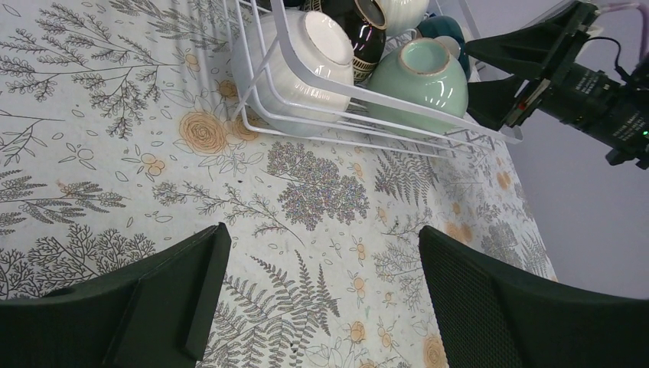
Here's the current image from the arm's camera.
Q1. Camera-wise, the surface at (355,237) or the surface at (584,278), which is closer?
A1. It looks like the surface at (355,237) is nearer.

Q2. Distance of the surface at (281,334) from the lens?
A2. Estimated at 25.2 cm.

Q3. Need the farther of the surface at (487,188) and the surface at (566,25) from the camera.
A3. My answer is the surface at (487,188).

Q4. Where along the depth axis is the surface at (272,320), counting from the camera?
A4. Approximately 25.1 cm.

